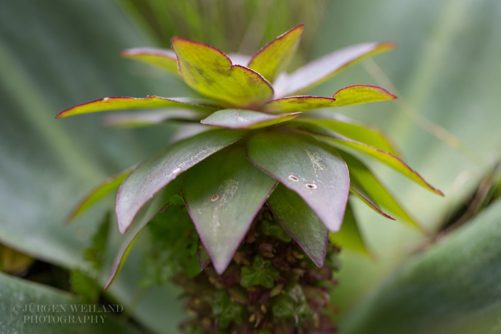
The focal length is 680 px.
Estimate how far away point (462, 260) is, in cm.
22.7
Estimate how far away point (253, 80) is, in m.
0.191
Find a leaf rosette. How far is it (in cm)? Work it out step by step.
Position in the image: (258, 148)
Endpoints: (59, 115), (441, 193)
Apparent span = √((441 - 59)² + (193 - 115)²) = 390 px
Physical span ≈ 11.0 cm
Distance from the camera = focal length · physical span / apparent span = 680 · 11.0 / 390 = 19.2 cm
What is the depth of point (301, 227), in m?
0.186
